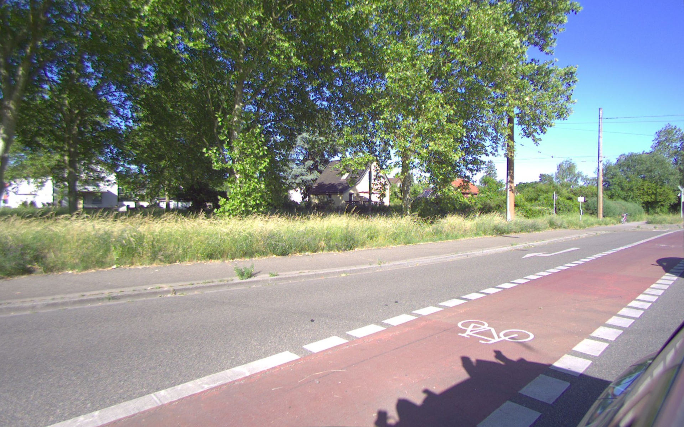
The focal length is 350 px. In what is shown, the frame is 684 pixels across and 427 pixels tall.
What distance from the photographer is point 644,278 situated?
7.63m

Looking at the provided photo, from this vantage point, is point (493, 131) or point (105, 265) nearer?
point (105, 265)

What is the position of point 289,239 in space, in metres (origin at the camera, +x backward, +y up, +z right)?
(-10.49, -0.86, -1.42)

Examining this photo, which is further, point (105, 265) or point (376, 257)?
point (376, 257)

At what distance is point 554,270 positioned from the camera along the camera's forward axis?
872 cm

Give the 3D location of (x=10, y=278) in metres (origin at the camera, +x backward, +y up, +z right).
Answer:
(-6.88, -1.29, -6.37)

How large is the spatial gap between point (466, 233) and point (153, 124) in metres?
23.7

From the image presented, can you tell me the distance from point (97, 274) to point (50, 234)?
6.47 feet

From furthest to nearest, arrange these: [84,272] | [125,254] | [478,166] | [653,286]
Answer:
[478,166], [125,254], [84,272], [653,286]

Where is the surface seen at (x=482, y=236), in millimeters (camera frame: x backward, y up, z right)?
(-16408, -1208, 6750)

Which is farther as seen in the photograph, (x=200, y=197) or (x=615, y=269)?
(x=200, y=197)

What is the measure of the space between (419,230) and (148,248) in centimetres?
983

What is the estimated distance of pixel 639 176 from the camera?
54.5 metres

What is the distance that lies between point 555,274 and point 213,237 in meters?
8.38

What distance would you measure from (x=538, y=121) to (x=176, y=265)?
19130 mm

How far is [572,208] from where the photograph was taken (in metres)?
37.2

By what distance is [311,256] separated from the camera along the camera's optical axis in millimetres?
10109

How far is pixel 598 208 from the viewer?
36.5m

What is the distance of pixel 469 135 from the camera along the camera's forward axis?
69.4 ft

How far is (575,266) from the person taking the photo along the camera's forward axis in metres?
9.28

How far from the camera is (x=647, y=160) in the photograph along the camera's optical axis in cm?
5606

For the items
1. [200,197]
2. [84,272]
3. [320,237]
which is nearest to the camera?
[84,272]

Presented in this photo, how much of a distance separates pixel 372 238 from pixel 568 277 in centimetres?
626
